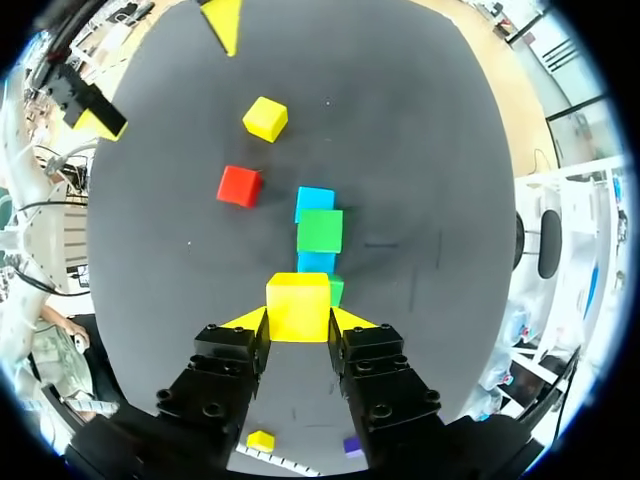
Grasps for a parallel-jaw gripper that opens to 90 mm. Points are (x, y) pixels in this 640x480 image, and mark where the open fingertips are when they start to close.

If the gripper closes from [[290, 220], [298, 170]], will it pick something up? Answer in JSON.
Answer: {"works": false, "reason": "misses"}

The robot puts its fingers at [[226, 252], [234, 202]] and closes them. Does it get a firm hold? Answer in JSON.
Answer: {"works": false, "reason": "finger_hits_object"}

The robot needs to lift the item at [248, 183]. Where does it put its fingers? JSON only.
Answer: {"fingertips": [[218, 183], [269, 195]]}

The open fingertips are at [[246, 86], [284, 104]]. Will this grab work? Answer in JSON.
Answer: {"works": false, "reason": "slips"}

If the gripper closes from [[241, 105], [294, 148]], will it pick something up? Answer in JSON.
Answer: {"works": true}

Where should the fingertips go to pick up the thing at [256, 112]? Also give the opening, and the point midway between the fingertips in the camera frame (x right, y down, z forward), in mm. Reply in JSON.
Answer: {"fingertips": [[230, 128], [306, 120]], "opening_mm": 78, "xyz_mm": [-40, -111, 189]}

